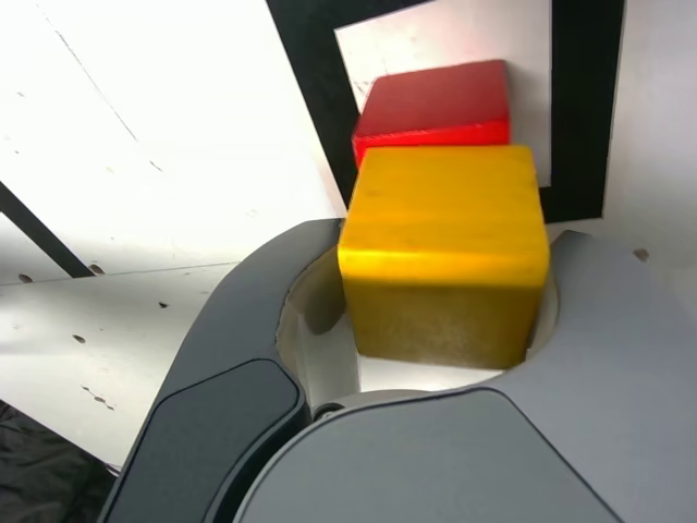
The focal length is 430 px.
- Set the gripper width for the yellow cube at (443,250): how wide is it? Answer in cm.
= 3.9
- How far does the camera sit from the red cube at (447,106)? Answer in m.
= 0.113
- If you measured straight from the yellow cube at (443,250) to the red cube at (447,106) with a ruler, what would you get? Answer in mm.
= 51
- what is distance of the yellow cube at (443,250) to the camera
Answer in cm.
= 8.1
